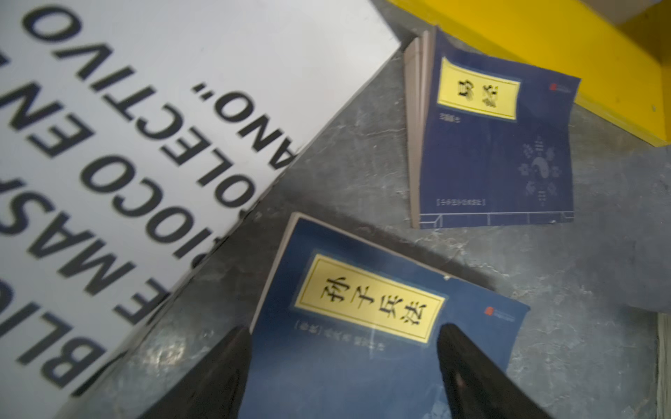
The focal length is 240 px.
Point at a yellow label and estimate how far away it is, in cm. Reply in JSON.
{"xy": [343, 293], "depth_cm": 13.3}
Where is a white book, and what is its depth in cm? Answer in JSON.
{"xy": [164, 102], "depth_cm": 9.1}
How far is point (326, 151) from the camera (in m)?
0.157
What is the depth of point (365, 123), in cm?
16.9
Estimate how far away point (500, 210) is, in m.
0.199
